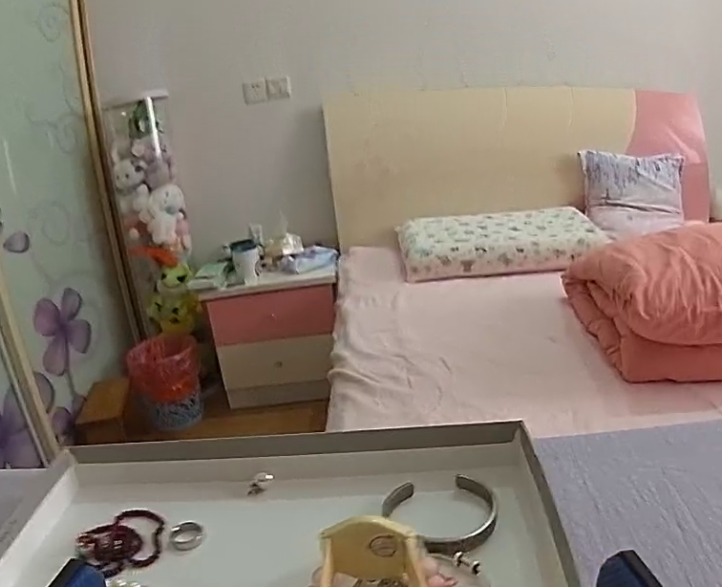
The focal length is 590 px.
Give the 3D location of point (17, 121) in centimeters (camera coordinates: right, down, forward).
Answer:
(-105.7, -58.1, 157.4)

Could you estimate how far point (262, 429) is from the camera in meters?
1.894

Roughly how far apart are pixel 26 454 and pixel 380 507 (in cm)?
151.5

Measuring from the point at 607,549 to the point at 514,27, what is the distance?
213.4 centimetres

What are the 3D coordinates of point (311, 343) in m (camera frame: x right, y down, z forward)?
(-0.166, 0.169, 1.992)

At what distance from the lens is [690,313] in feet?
3.218

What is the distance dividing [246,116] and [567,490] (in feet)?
6.668

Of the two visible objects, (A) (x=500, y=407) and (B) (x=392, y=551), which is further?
(A) (x=500, y=407)

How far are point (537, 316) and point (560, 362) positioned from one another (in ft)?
0.844

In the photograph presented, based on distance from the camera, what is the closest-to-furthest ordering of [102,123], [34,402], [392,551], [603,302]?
1. [392,551]
2. [603,302]
3. [34,402]
4. [102,123]

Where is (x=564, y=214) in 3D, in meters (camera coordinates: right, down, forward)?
(0.712, -0.294, 1.985)

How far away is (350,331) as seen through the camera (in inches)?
58.63

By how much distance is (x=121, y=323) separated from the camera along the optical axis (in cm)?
219.4

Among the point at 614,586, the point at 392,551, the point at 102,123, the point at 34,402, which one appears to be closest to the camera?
the point at 614,586

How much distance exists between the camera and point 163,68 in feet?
6.784

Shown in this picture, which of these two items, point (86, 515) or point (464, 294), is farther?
point (464, 294)

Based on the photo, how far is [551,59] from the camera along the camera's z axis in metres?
2.048

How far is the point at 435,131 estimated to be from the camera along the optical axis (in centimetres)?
207.5

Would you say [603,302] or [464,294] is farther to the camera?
[464,294]

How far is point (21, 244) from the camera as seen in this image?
155.9cm

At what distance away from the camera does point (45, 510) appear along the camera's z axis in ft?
1.117

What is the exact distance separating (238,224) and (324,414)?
0.812 meters

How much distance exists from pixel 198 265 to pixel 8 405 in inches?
38.85
